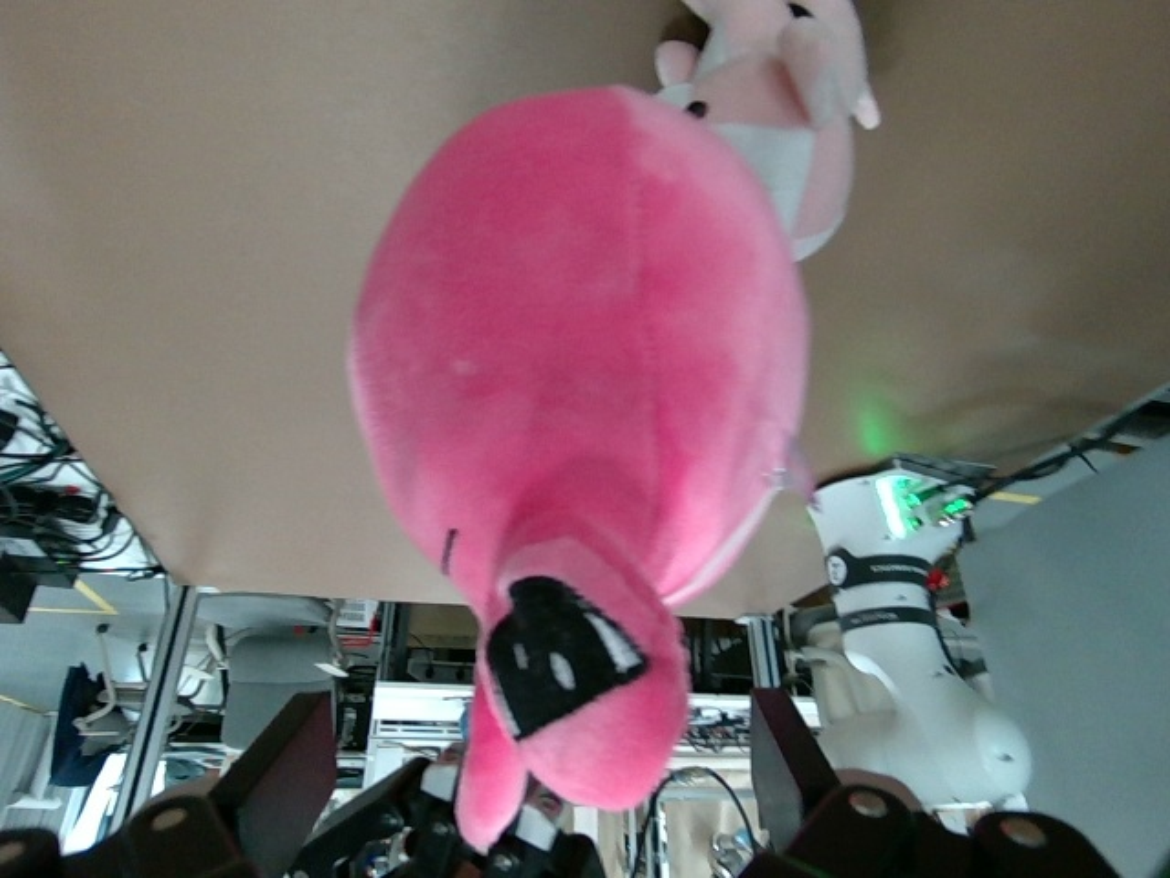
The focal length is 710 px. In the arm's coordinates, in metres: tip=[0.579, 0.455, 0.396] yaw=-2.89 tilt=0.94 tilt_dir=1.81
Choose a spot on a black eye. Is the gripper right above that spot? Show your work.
Black eye: pixel (554, 668)
Spot straight below the gripper: (543, 692)
Gap right in the picture ≈ 0.002 m
Gap up in the picture ≈ 0.003 m
Picture right, in the arm's axes = (cos(yaw), sin(yaw)) = (cos(-2.89), sin(-2.89)) = (-0.969, -0.249)
Picture up, in the arm's axes = (-sin(yaw), cos(yaw)) = (0.249, -0.969)
Move = gap right × picture right + gap up × picture up = 0.002 × (-0.969, -0.249) + 0.003 × (0.249, -0.969) = (-0.001, -0.003) m
Goal = tip + move = (0.579, 0.455) + (-0.001, -0.003) = (0.578, 0.452) m
Distance to move = √((-0.001)² + (-0.003)²) = 0.003 m
Lined up (within 0.02 m)? 0.003 < 0.02, so yes
